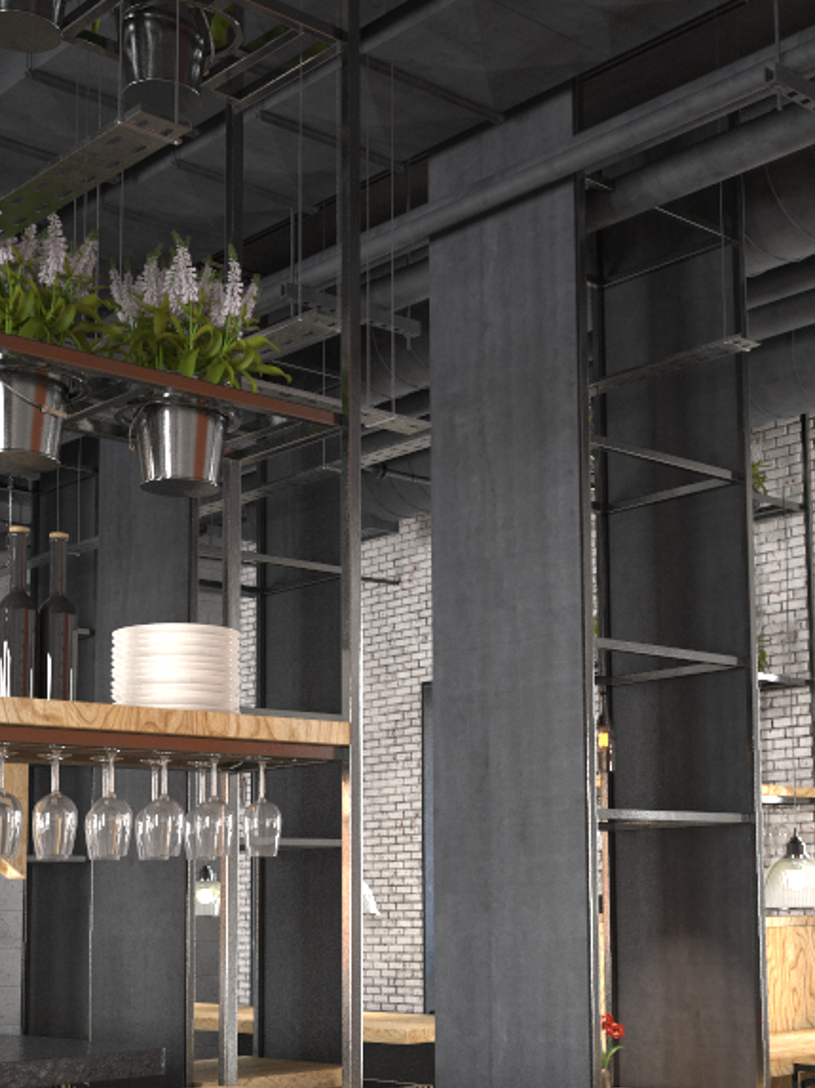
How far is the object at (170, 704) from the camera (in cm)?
450.8
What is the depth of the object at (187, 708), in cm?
450.4
